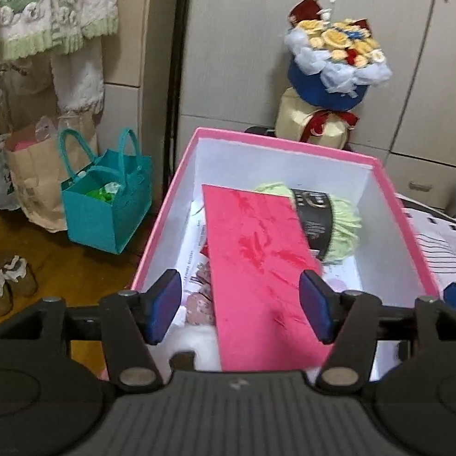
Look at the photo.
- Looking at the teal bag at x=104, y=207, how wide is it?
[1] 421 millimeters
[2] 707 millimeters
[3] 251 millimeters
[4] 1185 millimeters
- 3
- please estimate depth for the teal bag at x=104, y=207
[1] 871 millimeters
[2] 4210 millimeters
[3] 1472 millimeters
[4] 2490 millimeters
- 1
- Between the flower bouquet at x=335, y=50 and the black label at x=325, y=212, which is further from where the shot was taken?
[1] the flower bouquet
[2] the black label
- 1
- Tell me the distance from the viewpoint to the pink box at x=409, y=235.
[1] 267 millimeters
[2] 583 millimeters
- 1
